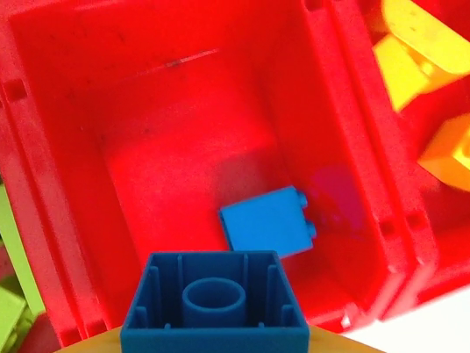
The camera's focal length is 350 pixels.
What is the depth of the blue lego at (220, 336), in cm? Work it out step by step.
Physical span ≈ 3.1 cm
Endpoints: (121, 336), (309, 336)
Span in pixels = 309 - 121 = 188 px
Depth = focal length · physical span / span in pixels = 350 · 3.1 / 188 = 5.8 cm
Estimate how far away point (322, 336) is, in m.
0.079
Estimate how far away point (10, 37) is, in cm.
11.7
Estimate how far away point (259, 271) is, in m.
0.085
